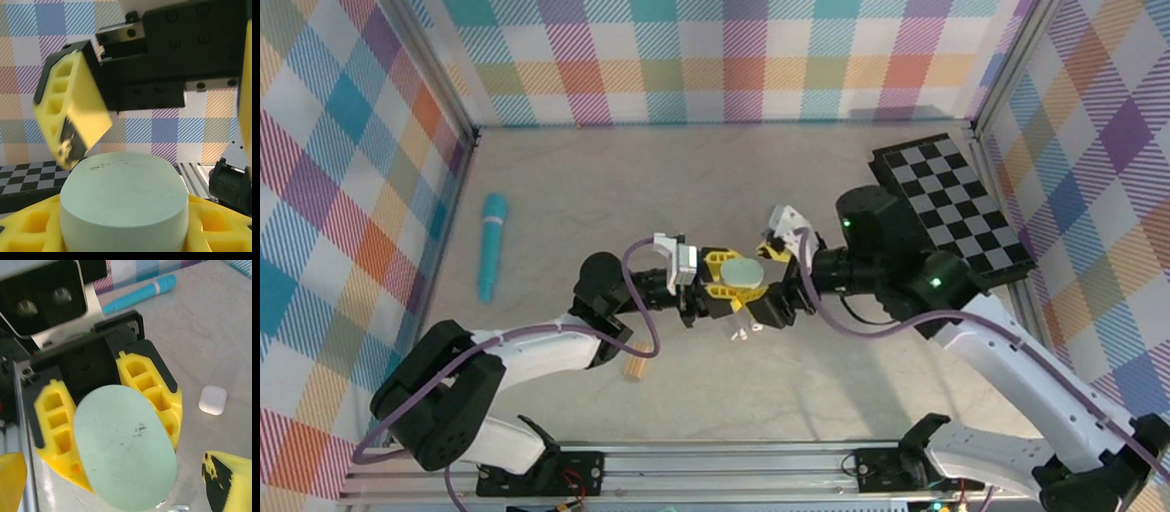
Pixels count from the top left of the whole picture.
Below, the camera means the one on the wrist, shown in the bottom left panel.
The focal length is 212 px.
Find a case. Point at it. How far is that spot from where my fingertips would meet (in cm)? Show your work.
Where the fingertips would meet: at (113, 463), depth ~ 9.3 cm
Case: at (124, 447), depth ~ 9.0 cm
Ahead = object depth - fingertip depth = 9.0 - 9.3 = -0.3 cm
Right of the fingertips ~ 0.5 cm
Down from the fingertips ~ -0.8 cm
Total distance = sqrt(ahead**2 + right**2 + down**2) = sqrt((-0.3)**2 + 0.5**2 + (-0.8)**2) = 1.0 cm
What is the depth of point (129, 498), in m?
0.086
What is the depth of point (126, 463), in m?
0.088
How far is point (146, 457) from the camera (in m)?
0.088
